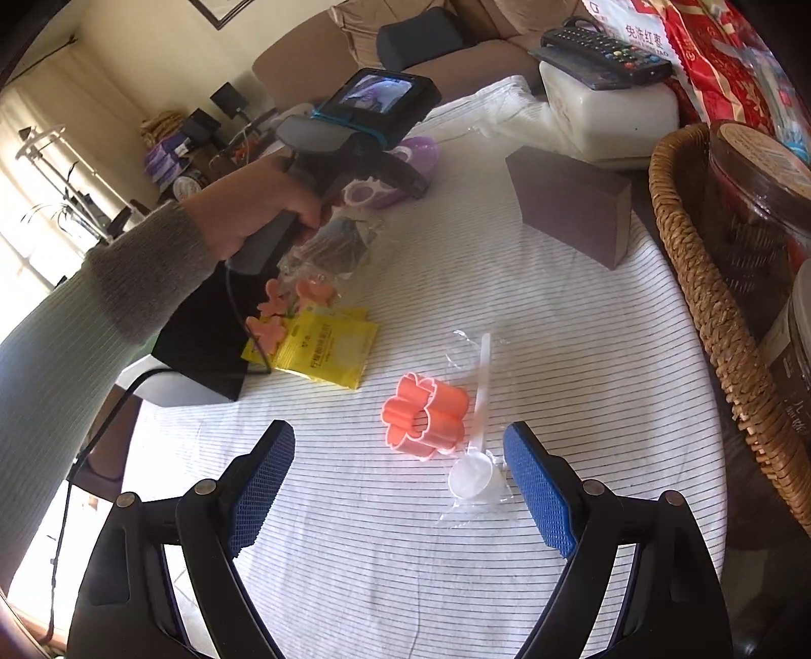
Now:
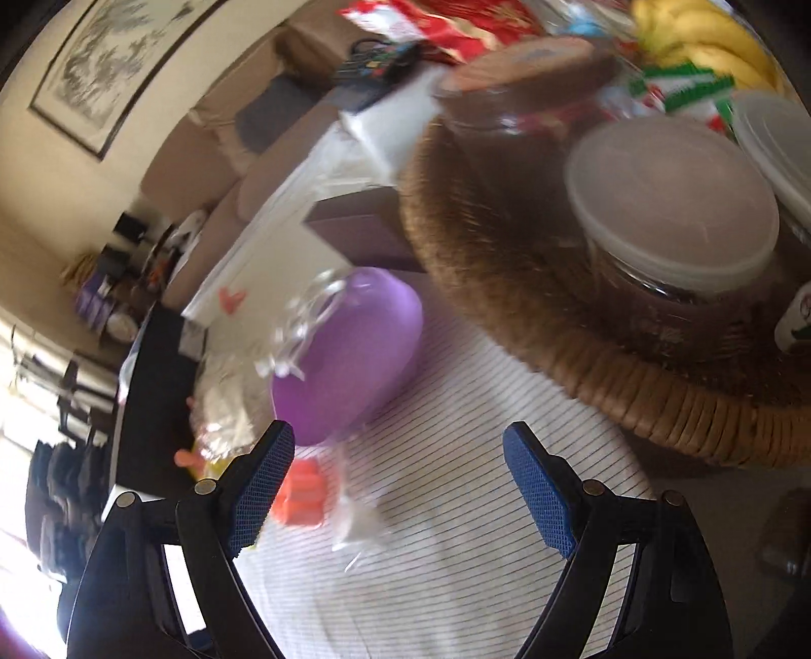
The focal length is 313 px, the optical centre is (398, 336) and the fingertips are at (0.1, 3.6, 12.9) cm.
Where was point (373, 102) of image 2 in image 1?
[611, 88]
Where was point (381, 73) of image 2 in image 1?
[633, 70]
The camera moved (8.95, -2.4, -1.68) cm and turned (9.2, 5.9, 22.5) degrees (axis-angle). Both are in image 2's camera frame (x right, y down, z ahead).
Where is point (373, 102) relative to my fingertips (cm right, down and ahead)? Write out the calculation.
Match in image 1: (611, 88)
Lens distortion: too large to triangulate
Estimated depth ≈ 20.1 cm
Right of the camera ≈ -2.0 cm
Down from the camera ≈ -18.9 cm
Offset = (right, down, depth) − fingertips = (-2.0, -18.9, 20.1) − (0.1, 3.6, 12.9) = (-2.1, -22.5, 7.2) cm
Between the fingers? no
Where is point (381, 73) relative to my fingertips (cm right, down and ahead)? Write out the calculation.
Match in image 1: (633, 70)
Lens distortion: too large to triangulate
Estimated depth ≈ 17.7 cm
Right of the camera ≈ -1.2 cm
Down from the camera ≈ -20.2 cm
Offset = (right, down, depth) − fingertips = (-1.2, -20.2, 17.7) − (0.1, 3.6, 12.9) = (-1.3, -23.8, 4.8) cm
Between the fingers? no
